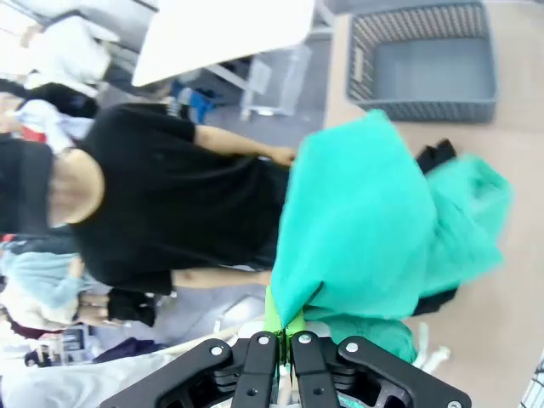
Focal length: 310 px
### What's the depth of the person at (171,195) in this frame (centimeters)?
approximately 64.1 centimeters

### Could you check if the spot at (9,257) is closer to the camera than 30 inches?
no

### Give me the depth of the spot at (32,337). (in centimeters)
approximately 222.6 centimeters

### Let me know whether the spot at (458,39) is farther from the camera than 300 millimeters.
yes

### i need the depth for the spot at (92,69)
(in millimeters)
approximately 2255 millimeters

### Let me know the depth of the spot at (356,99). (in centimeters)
approximately 58.7 centimeters

